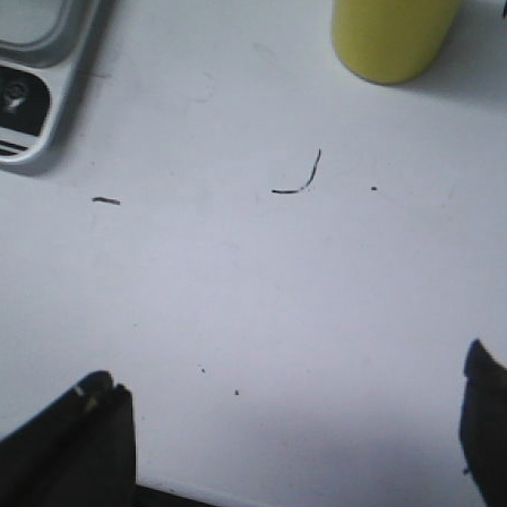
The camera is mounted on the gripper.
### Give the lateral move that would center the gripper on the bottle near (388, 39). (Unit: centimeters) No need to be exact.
5 to the right

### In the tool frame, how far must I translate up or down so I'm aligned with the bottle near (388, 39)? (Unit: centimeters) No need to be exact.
7 up

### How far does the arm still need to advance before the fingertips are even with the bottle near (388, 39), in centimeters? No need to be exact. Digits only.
20

